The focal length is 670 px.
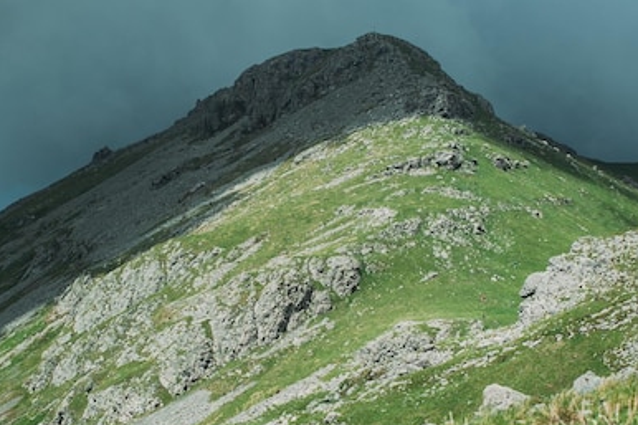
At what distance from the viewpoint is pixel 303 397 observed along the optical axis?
60153mm

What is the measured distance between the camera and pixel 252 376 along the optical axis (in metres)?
78.0

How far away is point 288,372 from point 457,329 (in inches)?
780

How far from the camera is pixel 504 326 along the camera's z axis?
196 ft

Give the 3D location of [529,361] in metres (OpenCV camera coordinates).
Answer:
(13.82, 9.80, 43.56)

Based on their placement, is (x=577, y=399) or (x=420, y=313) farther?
(x=420, y=313)

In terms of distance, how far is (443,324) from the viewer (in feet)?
218

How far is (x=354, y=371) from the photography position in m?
63.8

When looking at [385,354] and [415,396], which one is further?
[385,354]

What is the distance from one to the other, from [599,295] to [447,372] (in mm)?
14385

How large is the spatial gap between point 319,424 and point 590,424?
37182 mm

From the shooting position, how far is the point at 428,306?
254 ft

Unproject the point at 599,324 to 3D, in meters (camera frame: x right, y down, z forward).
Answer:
(18.81, 7.61, 44.90)

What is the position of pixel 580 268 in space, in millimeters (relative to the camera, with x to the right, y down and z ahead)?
(23239, 5074, 59638)

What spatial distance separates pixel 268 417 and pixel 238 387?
19979 mm

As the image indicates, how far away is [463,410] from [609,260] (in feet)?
85.5

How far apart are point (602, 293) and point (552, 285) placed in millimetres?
7584

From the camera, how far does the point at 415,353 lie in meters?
59.1

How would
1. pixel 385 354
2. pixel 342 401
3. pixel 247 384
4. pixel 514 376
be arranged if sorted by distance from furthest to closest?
pixel 247 384 → pixel 385 354 → pixel 342 401 → pixel 514 376

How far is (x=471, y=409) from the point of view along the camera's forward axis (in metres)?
39.7

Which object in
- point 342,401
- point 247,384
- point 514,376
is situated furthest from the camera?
point 247,384

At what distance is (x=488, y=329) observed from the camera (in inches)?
2385
